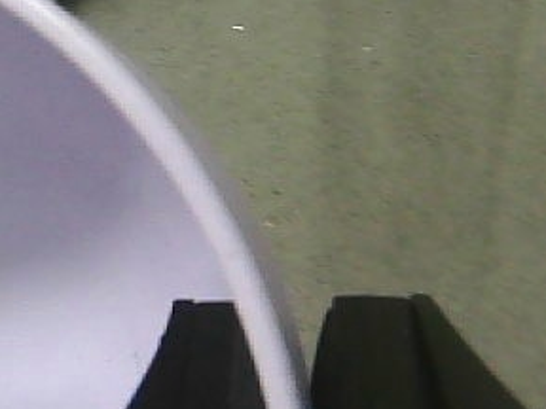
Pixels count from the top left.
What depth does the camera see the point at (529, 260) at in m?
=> about 0.605 m
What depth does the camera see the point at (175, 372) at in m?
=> about 0.099 m
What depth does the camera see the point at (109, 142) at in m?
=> about 0.141 m
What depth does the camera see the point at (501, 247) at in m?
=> about 0.616 m
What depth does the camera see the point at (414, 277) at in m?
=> about 0.596 m
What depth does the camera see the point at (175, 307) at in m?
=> about 0.113 m
